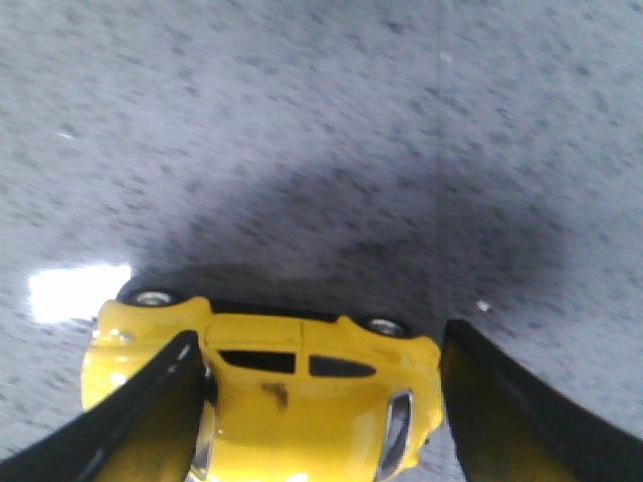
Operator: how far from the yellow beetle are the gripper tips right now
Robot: 8 millimetres.
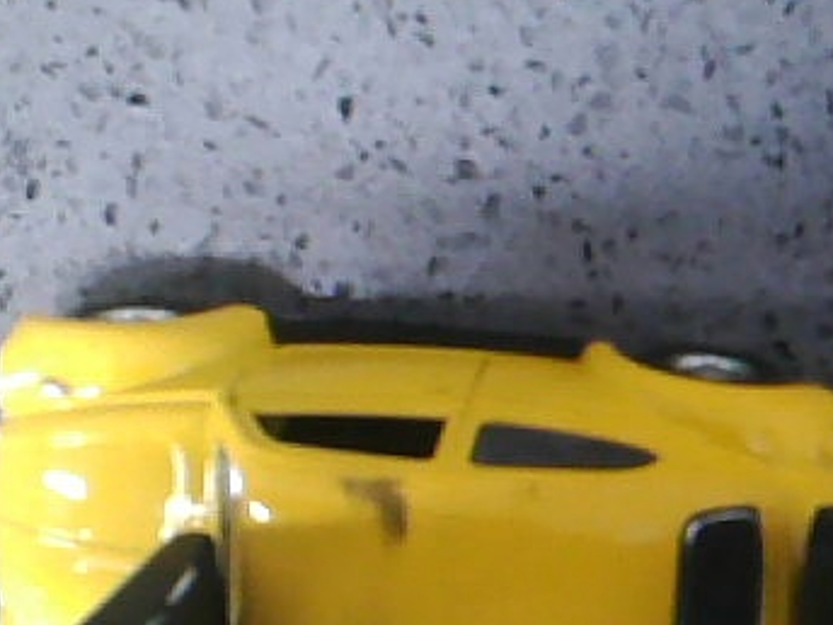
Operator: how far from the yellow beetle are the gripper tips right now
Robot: 10 millimetres.
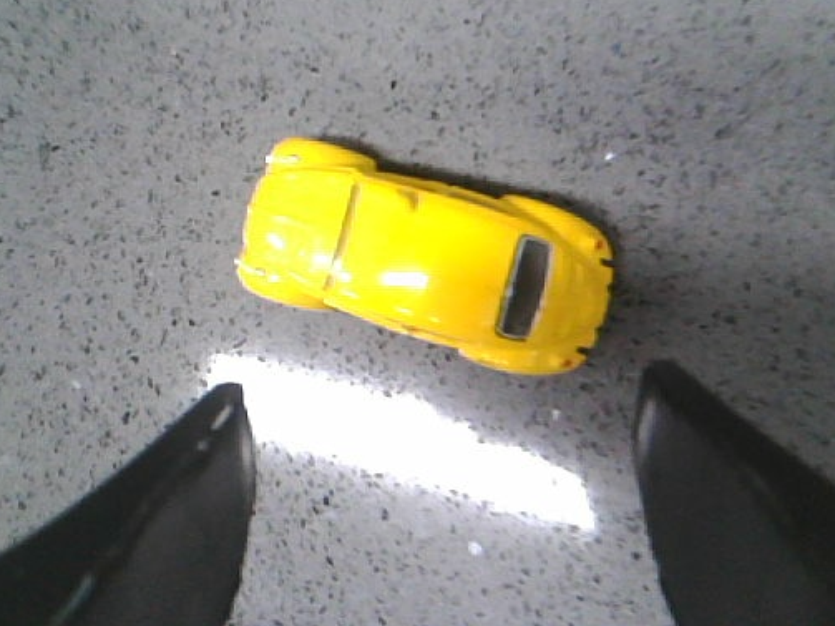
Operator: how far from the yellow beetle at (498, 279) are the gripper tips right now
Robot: 91 millimetres.
